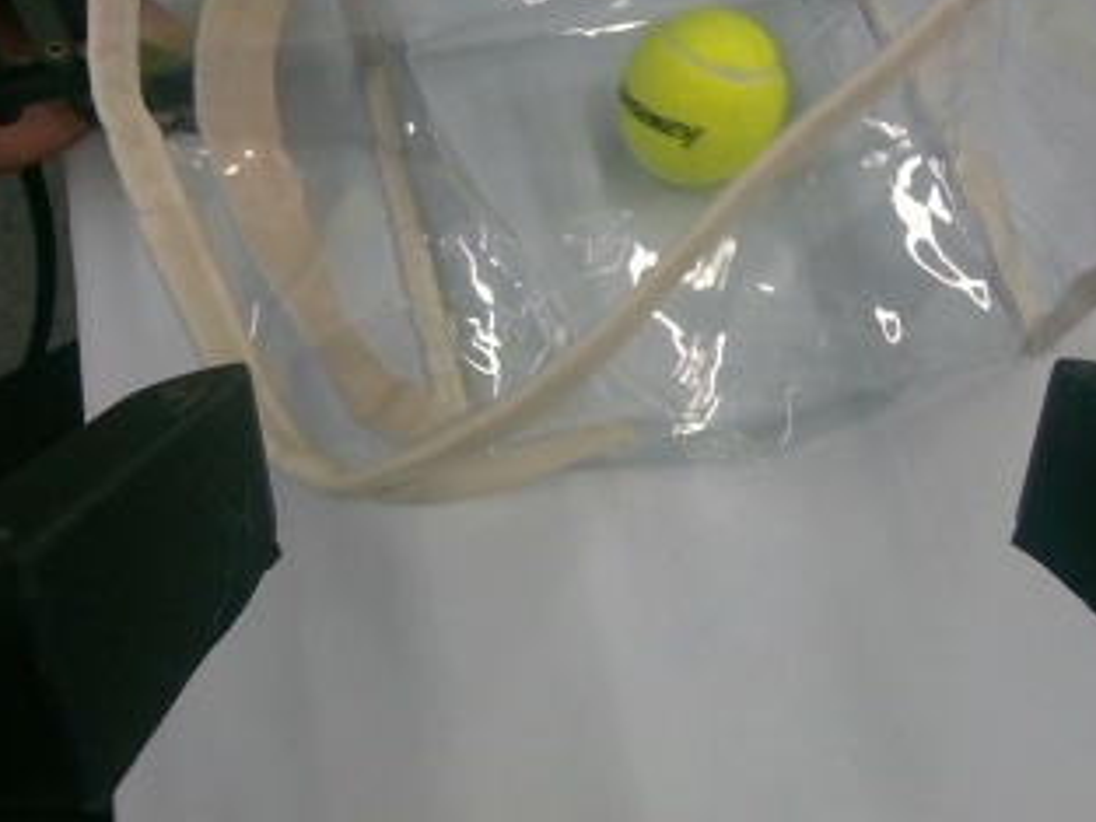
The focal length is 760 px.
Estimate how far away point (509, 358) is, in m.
0.310
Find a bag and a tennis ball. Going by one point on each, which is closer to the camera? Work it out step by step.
Bag: at (505, 313), depth ~ 31.7 cm
Tennis ball: at (702, 92), depth ~ 28.6 cm
Comparison: 28.6 < 31.7
Closer: tennis ball
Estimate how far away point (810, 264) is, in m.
0.326
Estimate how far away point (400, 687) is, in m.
0.271
